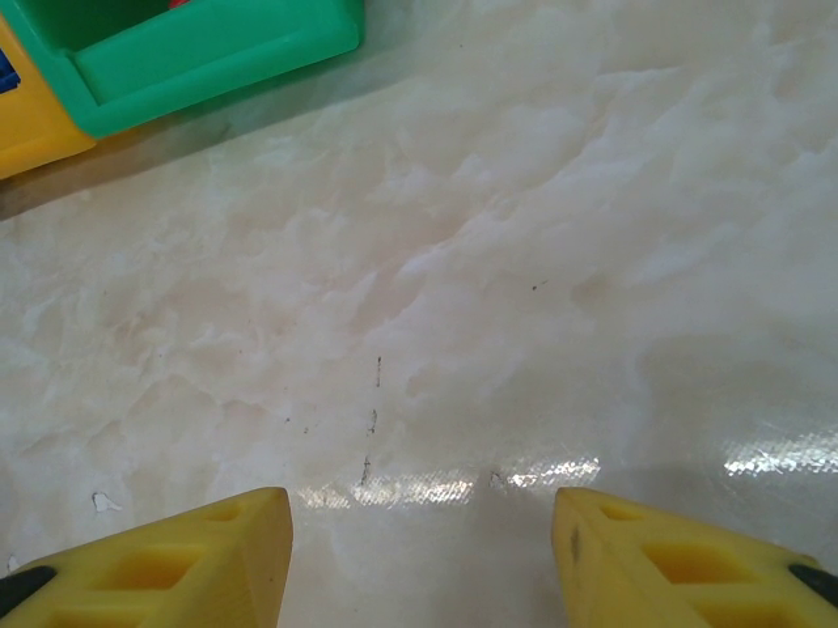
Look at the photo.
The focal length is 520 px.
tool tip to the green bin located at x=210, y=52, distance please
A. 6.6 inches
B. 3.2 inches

A

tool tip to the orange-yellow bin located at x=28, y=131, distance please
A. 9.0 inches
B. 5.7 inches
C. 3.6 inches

A

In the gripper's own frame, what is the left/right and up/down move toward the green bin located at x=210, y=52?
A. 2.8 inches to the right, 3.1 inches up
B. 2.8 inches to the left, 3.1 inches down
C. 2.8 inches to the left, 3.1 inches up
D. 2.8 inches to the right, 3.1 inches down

C

